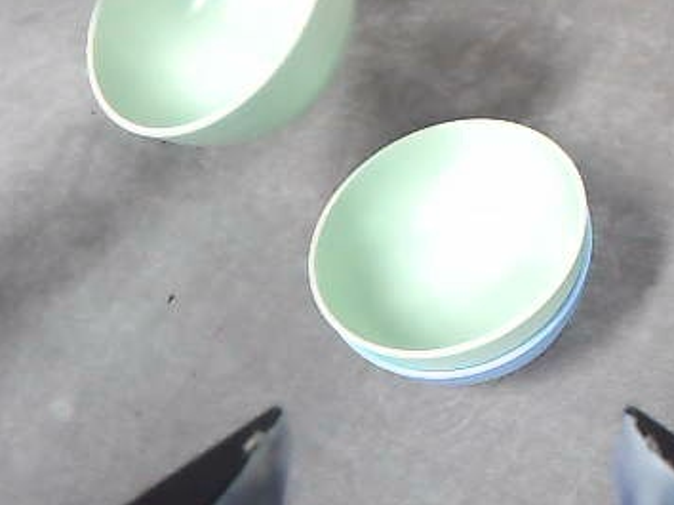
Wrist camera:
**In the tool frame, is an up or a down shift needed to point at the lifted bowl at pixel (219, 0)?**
Shift up.

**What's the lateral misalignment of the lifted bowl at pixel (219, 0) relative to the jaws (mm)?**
Looks like 126 millimeters left.

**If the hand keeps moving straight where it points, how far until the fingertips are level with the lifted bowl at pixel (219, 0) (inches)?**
Approximately 14.9 inches.

